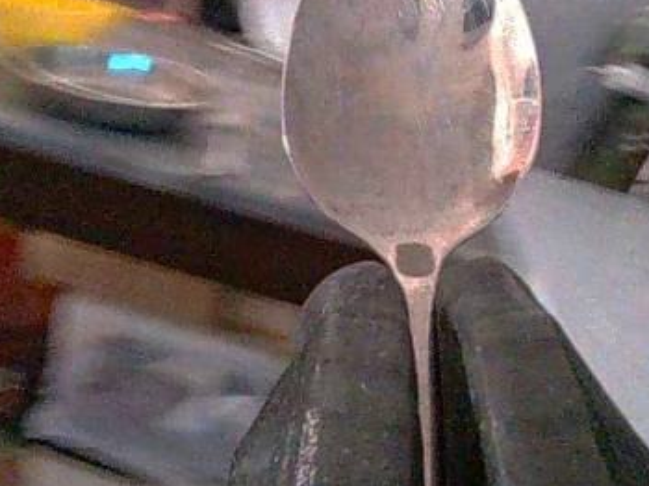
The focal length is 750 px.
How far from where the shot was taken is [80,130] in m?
0.551

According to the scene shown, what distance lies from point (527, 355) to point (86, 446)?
0.924 metres

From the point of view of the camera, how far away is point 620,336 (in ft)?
1.546

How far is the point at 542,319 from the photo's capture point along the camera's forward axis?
0.076m

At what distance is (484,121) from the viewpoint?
0.114m

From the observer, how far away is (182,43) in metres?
0.913

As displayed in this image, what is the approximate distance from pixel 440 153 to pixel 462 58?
0.050ft

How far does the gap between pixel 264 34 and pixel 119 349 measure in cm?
49.9

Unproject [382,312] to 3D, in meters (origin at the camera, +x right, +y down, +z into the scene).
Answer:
(0.006, 0.007, 0.079)

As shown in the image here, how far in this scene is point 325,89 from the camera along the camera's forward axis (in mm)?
119

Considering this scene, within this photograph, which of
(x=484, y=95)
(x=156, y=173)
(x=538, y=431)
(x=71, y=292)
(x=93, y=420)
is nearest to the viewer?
(x=538, y=431)

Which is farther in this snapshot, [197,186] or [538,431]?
[197,186]

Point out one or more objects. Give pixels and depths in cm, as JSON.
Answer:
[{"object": "metal spoon", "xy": [410, 67], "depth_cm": 11.5}]

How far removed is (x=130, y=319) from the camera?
1.098 meters

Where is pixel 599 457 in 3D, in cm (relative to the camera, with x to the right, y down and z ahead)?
(2.3, 1.8, 6.1)

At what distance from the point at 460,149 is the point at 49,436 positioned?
906mm

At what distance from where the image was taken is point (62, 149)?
530 millimetres

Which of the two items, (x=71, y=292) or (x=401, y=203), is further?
(x=71, y=292)
